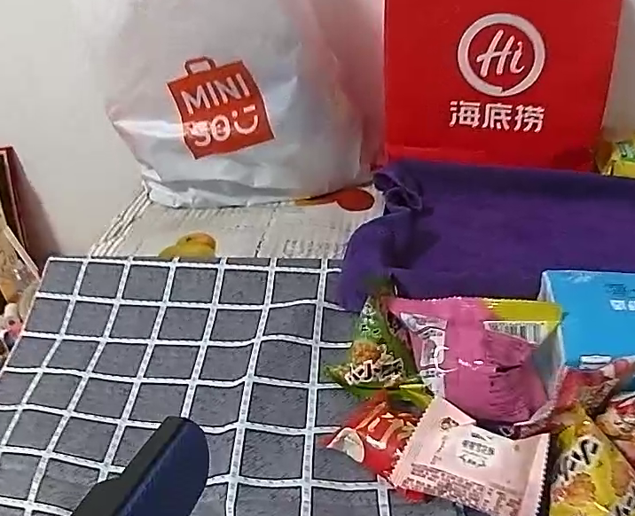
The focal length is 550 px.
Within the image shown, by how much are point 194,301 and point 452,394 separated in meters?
0.226

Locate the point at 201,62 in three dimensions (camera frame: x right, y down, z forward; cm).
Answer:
(-11.3, -17.7, 47.5)

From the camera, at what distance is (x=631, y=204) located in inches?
19.65

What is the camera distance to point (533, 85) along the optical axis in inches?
19.03

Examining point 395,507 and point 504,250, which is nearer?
point 395,507

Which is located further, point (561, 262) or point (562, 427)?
point (561, 262)

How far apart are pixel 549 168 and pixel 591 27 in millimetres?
156

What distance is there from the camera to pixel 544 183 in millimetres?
523

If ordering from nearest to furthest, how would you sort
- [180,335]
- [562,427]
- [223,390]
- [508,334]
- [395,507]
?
[562,427], [395,507], [508,334], [223,390], [180,335]

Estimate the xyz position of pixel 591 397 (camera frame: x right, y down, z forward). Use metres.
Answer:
(0.140, 0.074, 0.252)

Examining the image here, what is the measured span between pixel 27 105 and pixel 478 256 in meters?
0.653

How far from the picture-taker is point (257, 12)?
1.442ft

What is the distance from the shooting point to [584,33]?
439 mm

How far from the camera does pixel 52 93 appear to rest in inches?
26.71

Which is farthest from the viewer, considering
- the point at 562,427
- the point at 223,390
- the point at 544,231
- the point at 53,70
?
the point at 53,70

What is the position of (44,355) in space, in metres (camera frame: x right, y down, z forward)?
(-0.218, 0.073, 0.387)

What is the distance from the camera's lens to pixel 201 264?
1.483 feet

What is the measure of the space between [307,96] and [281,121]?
33 mm

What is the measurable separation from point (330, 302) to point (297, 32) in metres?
0.244

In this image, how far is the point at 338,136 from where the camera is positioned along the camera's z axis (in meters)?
0.543

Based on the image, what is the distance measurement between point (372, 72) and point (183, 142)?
23.4 cm

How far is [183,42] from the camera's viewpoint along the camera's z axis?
1.507 ft

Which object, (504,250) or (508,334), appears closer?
(508,334)
